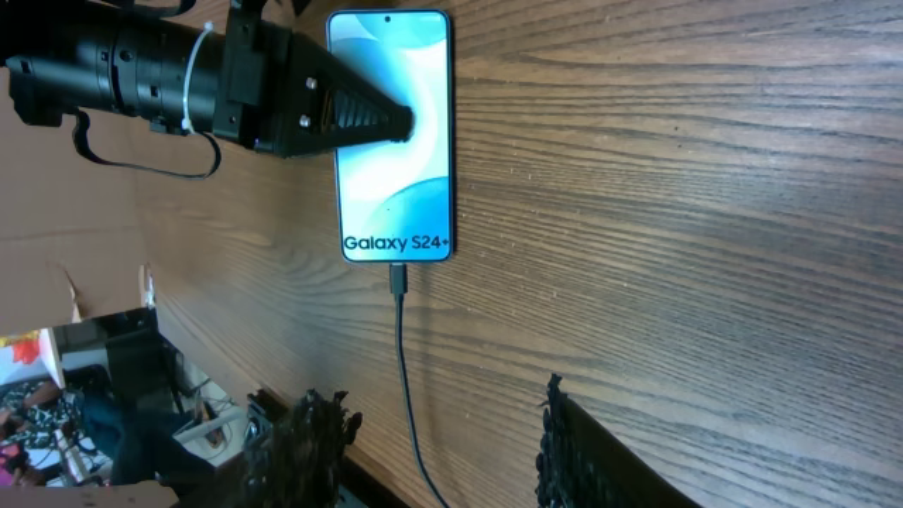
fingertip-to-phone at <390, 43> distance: 0.25 m
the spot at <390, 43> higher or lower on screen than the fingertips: higher
